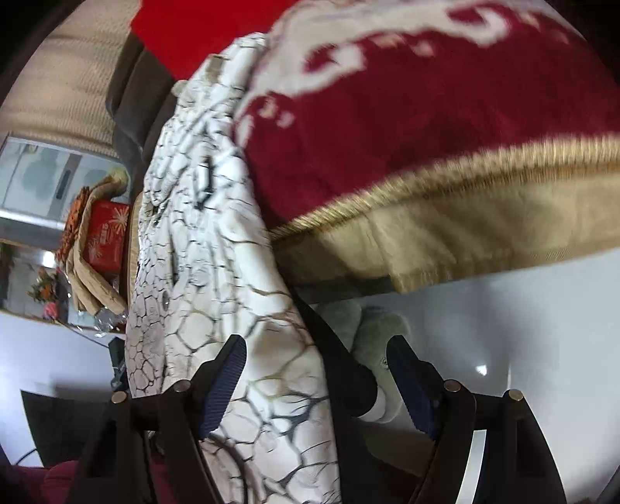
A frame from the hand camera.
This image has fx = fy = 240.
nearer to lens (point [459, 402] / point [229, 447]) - point [459, 402]
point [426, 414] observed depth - 6.5 cm
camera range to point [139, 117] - 57.2 cm
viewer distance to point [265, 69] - 16.1 cm
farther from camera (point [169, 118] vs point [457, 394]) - point [169, 118]
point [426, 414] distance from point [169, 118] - 83.7 cm
